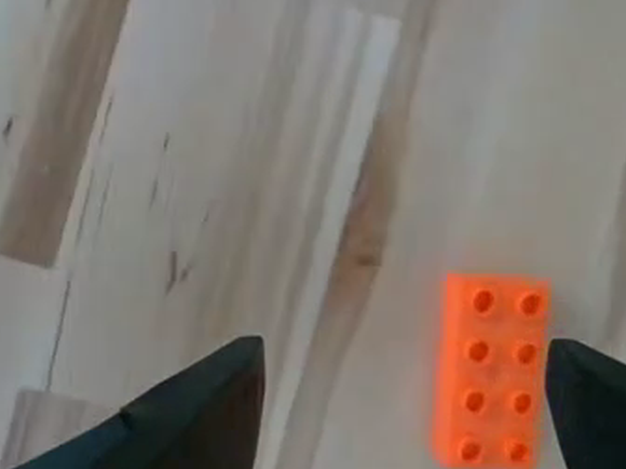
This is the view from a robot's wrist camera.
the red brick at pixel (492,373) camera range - 19.2 centimetres
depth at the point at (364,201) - 21.5 centimetres
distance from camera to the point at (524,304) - 19.1 centimetres
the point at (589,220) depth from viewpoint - 21.9 centimetres
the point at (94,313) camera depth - 21.2 centimetres
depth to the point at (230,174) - 21.3 centimetres
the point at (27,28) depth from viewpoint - 20.9 centimetres
